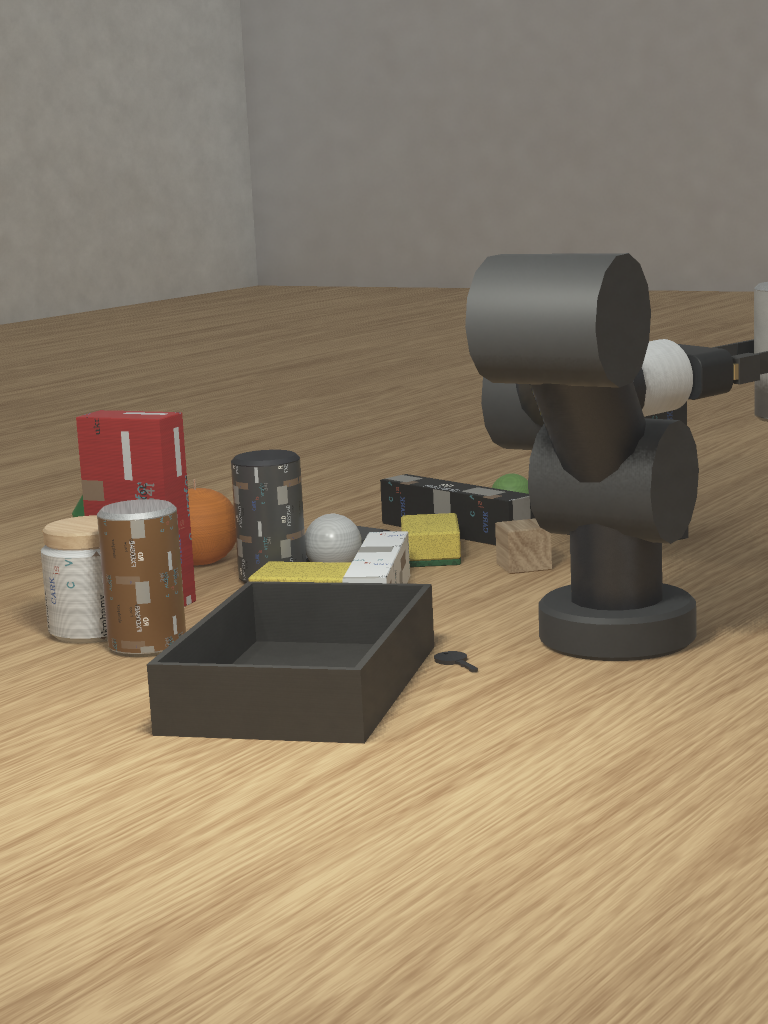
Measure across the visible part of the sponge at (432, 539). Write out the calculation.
Real size ≈ 5.0 cm
Opposite edges: (409, 541), (459, 538)
Size in the image = √((459 - 409)² + (541 - 538)²) = 50 px
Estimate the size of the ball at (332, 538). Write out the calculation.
Real size ≈ 5.4 cm
Opposite edges: (305, 538), (361, 538)
Size in the image = 361 - 305 = 56 px
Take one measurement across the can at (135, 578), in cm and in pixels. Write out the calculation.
Real size ≈ 6.4 cm
Opposite edges: (103, 581), (181, 575)
Size in the image = √((181 - 103)² + (581 - 575)²) = 78 px
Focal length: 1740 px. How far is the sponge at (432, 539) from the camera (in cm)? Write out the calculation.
Distance = focal length · real size / size in the image = 1740 · 5.0 / 50 = 174.0 cm
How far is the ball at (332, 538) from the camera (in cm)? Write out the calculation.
Distance = focal length · real size / size in the image = 1740 · 5.4 / 56 = 167.8 cm
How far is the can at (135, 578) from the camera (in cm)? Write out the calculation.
Distance = focal length · real size / size in the image = 1740 · 6.4 / 78 = 142.8 cm
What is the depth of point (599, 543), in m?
1.379
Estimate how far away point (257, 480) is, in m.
1.629
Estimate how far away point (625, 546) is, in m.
1.376
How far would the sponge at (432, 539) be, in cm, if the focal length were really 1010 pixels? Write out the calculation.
Distance = focal length · real size / size in the image = 1010 · 5.0 / 50 = 101.0 cm
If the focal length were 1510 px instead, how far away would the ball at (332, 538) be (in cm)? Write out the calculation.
Distance = focal length · real size / size in the image = 1510 · 5.4 / 56 = 145.6 cm
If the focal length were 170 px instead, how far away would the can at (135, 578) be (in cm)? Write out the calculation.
Distance = focal length · real size / size in the image = 170 · 6.4 / 78 = 13.9 cm
